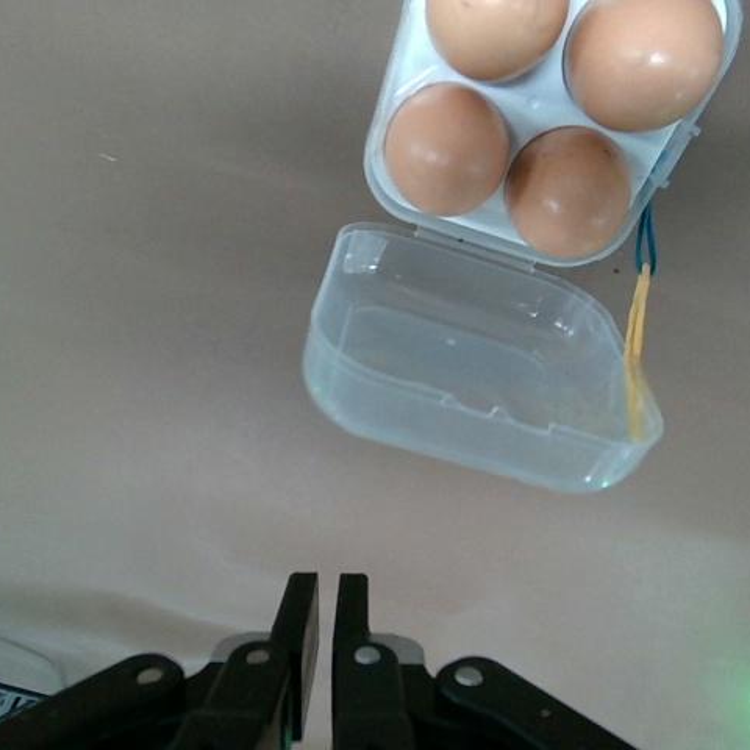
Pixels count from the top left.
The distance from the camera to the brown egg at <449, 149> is 19.9 cm.
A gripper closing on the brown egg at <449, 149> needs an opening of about 4.1 cm.
